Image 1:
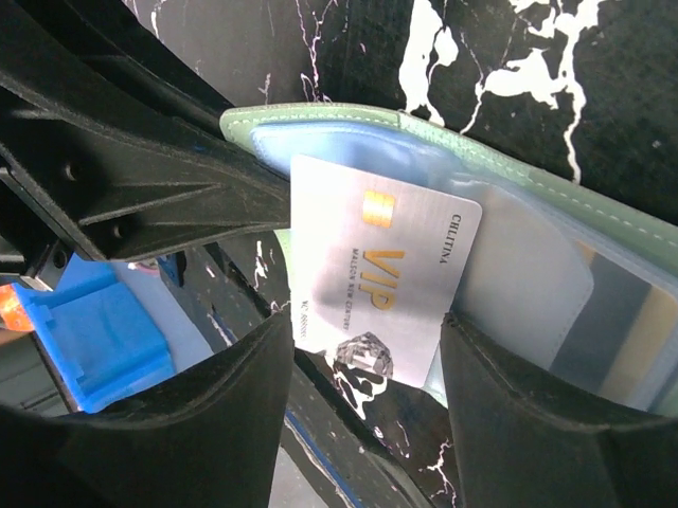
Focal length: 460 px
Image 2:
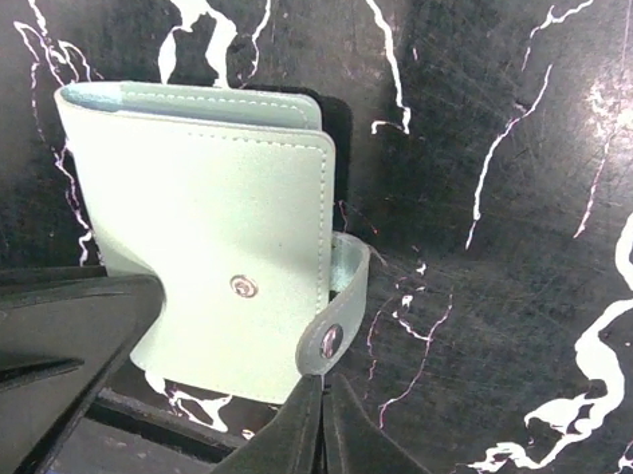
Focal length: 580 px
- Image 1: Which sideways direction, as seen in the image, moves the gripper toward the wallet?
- right
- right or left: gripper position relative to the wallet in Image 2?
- right
